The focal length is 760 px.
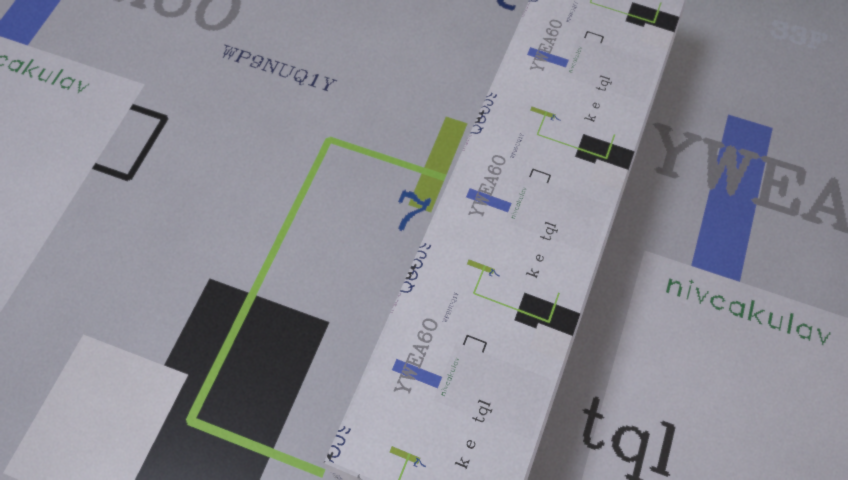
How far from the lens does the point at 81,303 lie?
23.3cm

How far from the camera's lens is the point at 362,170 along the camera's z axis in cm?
25.3

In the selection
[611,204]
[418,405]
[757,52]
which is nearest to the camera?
[418,405]

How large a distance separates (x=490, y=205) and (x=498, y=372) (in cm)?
4.5

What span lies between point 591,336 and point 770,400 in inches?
2.14

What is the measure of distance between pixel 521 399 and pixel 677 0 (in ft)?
0.438

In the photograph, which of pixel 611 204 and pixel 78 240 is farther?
pixel 78 240

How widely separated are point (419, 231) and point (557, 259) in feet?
0.199

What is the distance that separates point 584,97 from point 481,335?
7.7cm

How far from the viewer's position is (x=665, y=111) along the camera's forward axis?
0.265 metres

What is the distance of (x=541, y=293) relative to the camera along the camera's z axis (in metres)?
0.192

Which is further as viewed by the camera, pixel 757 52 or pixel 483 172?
pixel 757 52

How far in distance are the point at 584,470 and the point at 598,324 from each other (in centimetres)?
4.4

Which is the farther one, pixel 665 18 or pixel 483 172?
pixel 665 18

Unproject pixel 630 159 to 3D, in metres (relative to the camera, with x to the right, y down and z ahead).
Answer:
(0.057, -0.022, 0.209)

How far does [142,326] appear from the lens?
230 millimetres

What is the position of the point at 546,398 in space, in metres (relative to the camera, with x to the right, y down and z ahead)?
(0.029, 0.038, 0.181)

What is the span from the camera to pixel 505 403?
181 millimetres

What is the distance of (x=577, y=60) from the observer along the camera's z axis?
0.729 ft

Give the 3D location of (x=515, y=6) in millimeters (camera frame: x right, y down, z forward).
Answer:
(34, -87, 283)

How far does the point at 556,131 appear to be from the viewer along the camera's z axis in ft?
0.696

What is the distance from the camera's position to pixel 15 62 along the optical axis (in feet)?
0.885

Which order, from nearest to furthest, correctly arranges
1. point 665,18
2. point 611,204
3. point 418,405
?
1. point 418,405
2. point 611,204
3. point 665,18
